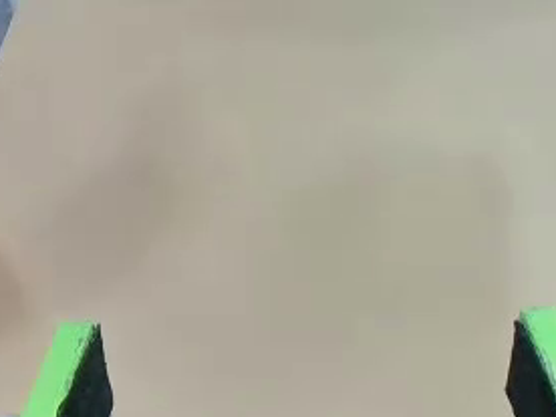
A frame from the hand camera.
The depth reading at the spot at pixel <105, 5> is 69 cm.
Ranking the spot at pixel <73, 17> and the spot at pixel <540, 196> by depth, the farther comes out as the spot at pixel <73, 17>.
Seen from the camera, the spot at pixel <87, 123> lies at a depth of 59 cm.
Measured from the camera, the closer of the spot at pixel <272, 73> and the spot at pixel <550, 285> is the spot at pixel <550, 285>.
